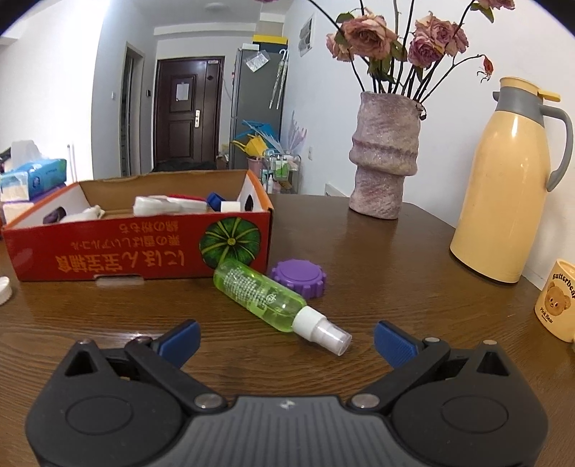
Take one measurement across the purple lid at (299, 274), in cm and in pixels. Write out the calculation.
Real span ≈ 5.4 cm
Edges: (278, 262), (324, 289)
Apparent span = √((324 − 278)² + (289 − 262)²) = 53 px
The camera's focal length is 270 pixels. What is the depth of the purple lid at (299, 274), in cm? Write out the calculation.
Distance from the camera = focal length × real span ÷ apparent span = 270 × 5.4 ÷ 53 = 27.5 cm
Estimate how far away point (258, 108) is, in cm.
260.2
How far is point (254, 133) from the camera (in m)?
2.488
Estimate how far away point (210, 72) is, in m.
3.561
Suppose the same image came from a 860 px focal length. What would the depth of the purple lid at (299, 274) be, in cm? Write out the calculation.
Distance from the camera = focal length × real span ÷ apparent span = 860 × 5.4 ÷ 53 = 87.6 cm
